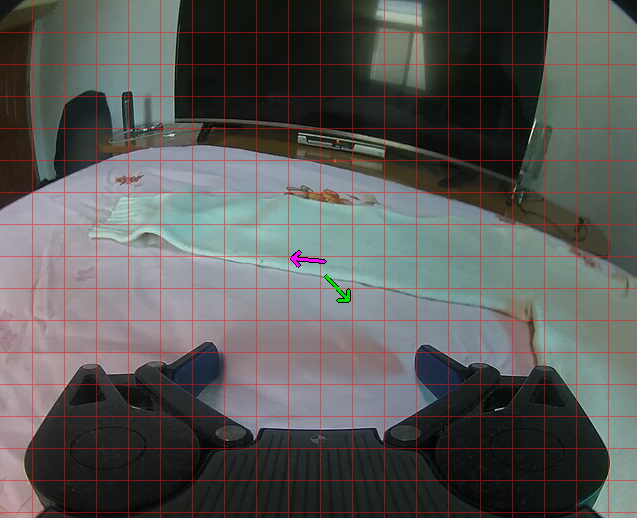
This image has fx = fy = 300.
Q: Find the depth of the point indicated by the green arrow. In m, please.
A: ~0.173 m
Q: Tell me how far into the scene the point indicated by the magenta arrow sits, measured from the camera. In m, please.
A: ~0.199 m
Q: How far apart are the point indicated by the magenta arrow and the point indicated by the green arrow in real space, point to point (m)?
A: ~0.050 m
